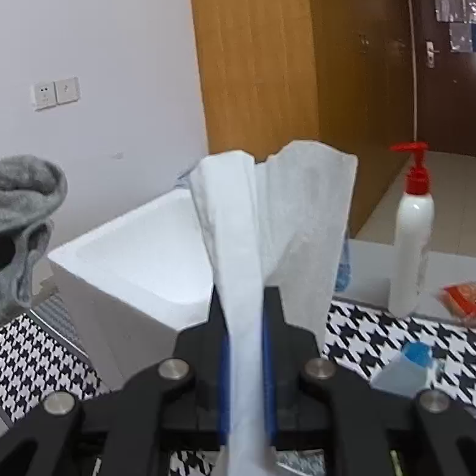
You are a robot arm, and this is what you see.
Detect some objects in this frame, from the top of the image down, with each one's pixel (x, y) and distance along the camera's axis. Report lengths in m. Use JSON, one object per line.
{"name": "white pump bottle", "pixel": [415, 212], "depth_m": 0.358}
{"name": "white plastic bin", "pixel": [129, 285], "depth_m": 0.237}
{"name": "clear bottle blue cap", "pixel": [419, 353], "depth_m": 0.245}

